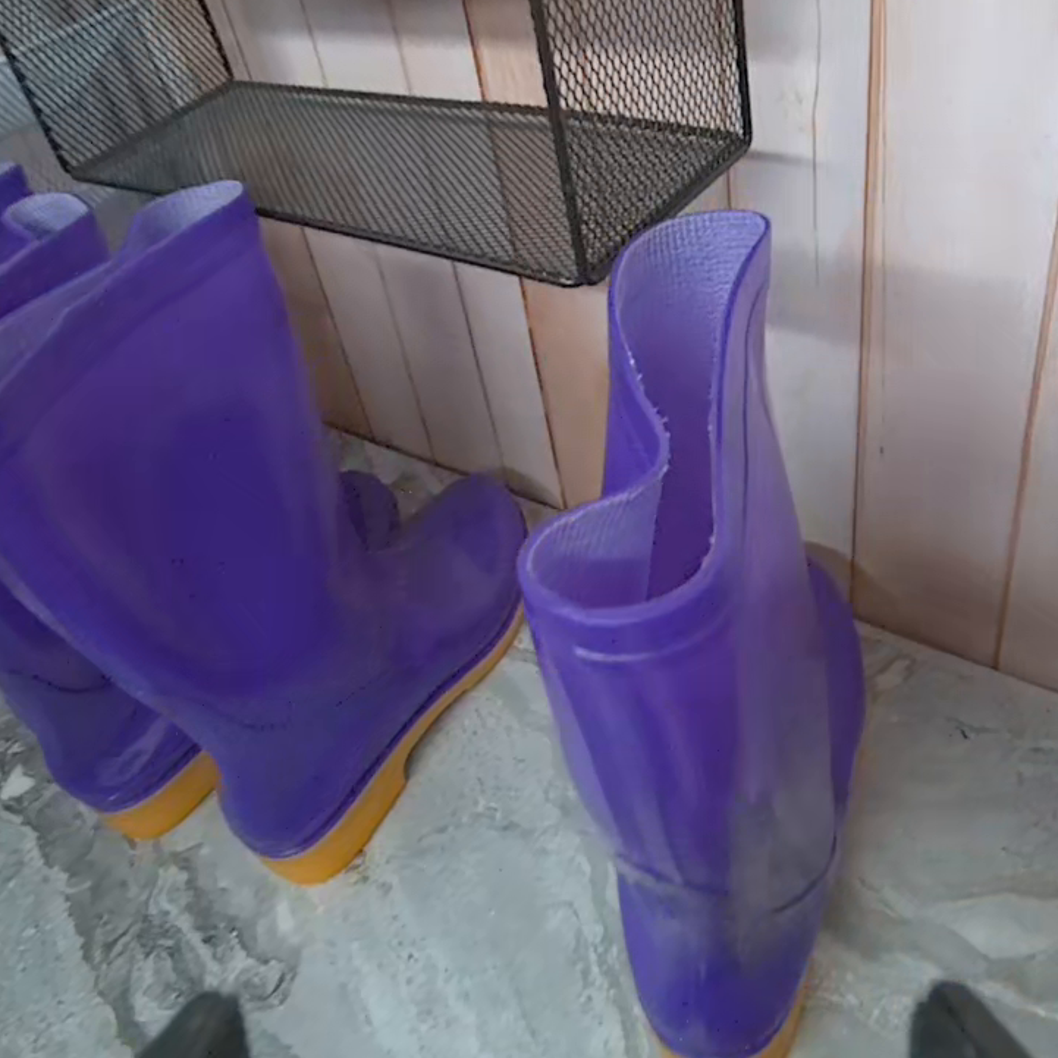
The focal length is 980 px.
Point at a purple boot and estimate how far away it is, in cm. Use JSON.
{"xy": [694, 634], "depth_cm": 19.5}
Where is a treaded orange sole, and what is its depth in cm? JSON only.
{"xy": [333, 854], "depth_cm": 46.6}
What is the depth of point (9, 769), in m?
0.57
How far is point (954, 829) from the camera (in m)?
0.43
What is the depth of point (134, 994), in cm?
45.2
